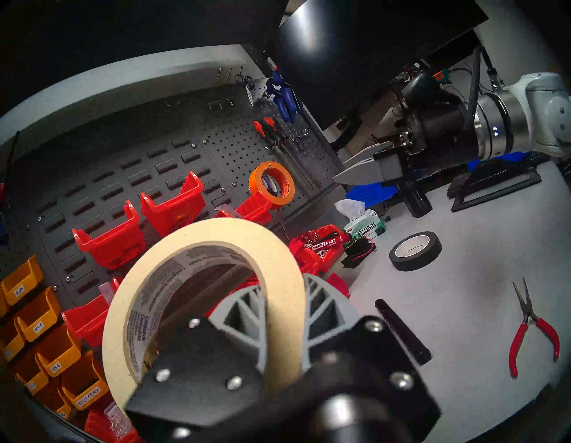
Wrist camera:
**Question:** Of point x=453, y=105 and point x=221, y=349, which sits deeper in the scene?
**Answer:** Point x=453, y=105.

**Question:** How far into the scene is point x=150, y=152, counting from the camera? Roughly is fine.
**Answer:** 52 cm.

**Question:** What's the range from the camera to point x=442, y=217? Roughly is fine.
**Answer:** 53 cm.

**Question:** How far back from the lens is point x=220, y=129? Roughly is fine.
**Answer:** 65 cm.

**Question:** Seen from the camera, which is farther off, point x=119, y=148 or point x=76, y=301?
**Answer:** Point x=119, y=148.

